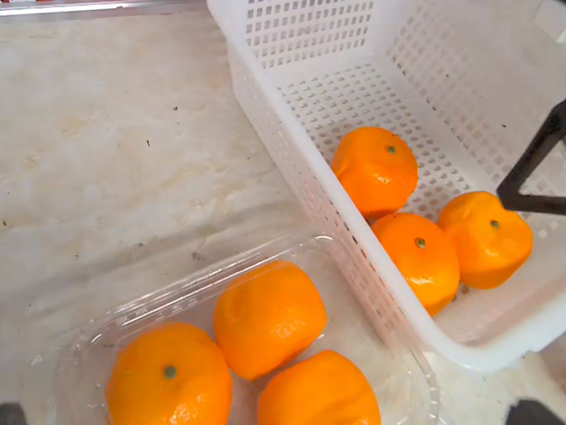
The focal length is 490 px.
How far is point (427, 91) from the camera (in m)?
0.540
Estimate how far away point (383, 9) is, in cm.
54.3
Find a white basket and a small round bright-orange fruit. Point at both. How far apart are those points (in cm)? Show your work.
White basket: pixel (356, 43), depth ≈ 56.4 cm
Small round bright-orange fruit: pixel (172, 380), depth ≈ 27.5 cm
Difference across the image ≈ 28.4 cm
Depth difference = 56.4 - 27.5 = 28.9 cm
Straight-line distance = √(difference across the image² + depth difference²) = √(28.4² + 28.9²) = 40.5 cm
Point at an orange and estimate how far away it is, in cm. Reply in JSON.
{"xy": [317, 404], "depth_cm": 28.9}
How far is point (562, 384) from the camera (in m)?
0.395
